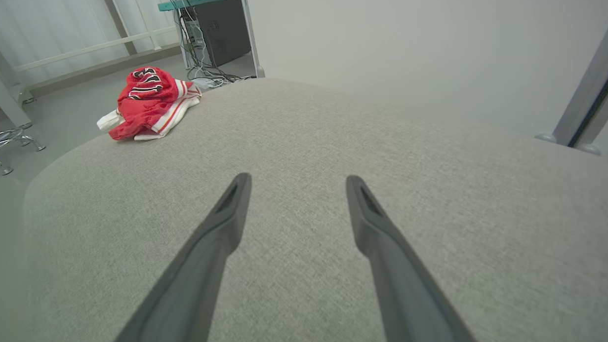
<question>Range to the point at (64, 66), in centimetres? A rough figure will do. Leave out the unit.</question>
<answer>187</answer>
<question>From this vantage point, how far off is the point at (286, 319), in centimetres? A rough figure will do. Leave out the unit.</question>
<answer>14</answer>
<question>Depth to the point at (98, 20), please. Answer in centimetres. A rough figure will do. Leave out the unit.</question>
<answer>188</answer>
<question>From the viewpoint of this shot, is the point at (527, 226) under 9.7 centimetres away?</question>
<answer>no</answer>
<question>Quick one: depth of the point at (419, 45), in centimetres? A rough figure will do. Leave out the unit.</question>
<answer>55</answer>
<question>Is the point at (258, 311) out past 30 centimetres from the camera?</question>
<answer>no</answer>
